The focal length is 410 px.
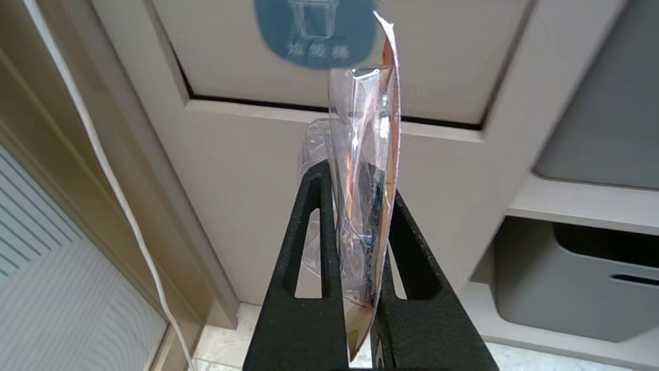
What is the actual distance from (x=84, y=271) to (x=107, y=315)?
95mm

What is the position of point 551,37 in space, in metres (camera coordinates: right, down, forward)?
(0.162, -0.108, 0.309)

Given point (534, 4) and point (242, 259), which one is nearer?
point (534, 4)

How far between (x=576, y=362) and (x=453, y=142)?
2.127 ft

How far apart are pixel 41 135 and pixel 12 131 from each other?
0.092 feet

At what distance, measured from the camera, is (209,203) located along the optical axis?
21.81 inches

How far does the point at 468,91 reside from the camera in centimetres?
36.8

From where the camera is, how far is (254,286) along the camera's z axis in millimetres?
757

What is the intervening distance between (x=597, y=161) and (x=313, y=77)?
343mm

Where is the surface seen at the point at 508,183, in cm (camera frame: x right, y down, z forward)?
(18.7, -0.2, 44.2)

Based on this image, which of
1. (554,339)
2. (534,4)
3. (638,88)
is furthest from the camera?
(554,339)

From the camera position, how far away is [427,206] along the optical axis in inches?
19.39

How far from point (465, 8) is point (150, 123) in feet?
1.11

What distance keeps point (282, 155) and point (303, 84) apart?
0.09 m

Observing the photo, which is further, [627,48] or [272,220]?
[272,220]

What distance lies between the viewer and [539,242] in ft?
2.09

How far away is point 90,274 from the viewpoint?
1.707 feet

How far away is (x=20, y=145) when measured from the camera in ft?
1.27

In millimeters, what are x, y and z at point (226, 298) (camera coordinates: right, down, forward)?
(-196, 213, 766)

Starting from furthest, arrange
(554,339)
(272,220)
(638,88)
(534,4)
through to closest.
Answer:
(554,339), (272,220), (638,88), (534,4)

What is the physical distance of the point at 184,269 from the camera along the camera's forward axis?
2.130 feet

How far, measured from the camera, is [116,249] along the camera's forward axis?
1.795ft

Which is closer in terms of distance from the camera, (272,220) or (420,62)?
(420,62)
